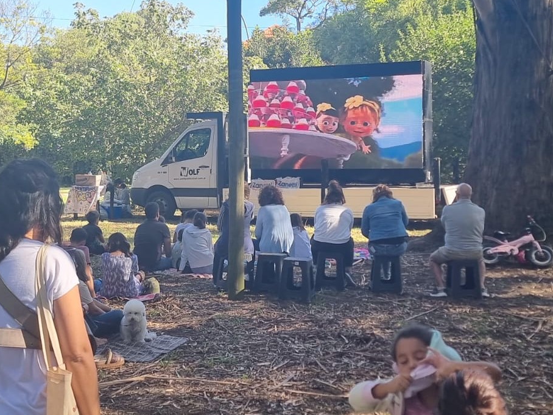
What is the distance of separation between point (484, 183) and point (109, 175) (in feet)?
49.9

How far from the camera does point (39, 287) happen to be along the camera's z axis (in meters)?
2.25

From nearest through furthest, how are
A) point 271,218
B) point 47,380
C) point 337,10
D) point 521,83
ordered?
1. point 47,380
2. point 271,218
3. point 521,83
4. point 337,10

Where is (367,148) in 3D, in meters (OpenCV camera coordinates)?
(1.95, -1.28, 16.14)

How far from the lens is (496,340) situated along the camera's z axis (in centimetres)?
696

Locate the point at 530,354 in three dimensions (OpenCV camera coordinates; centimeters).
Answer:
(215, 125, 653)

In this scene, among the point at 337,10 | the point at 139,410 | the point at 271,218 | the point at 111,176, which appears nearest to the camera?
the point at 139,410

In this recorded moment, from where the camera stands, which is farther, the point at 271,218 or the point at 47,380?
the point at 271,218

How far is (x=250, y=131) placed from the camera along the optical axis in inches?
652

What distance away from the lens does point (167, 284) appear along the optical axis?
32.8 feet

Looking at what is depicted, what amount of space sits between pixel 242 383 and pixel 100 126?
772 inches

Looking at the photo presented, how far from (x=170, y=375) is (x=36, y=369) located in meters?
3.79

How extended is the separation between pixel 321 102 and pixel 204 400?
461 inches

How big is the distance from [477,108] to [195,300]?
18.9 ft

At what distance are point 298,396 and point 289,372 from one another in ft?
1.93

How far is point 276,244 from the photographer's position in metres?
9.12

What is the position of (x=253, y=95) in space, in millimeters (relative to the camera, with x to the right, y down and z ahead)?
(-520, -2514, 16502)

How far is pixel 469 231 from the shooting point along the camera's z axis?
866cm

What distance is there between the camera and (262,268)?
30.0ft

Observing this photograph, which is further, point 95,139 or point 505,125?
point 95,139

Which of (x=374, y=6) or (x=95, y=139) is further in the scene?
(x=374, y=6)

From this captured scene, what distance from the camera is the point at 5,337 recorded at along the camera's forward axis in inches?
88.1

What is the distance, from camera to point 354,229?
1642cm
